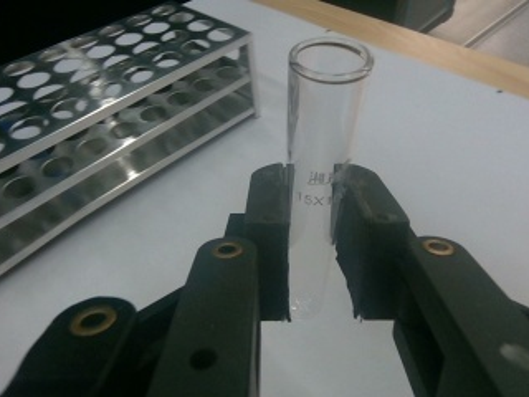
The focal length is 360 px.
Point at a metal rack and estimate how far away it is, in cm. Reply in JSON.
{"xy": [63, 126], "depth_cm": 19.6}
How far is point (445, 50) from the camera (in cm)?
42.1
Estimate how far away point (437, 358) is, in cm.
6.7
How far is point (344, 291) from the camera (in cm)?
20.4
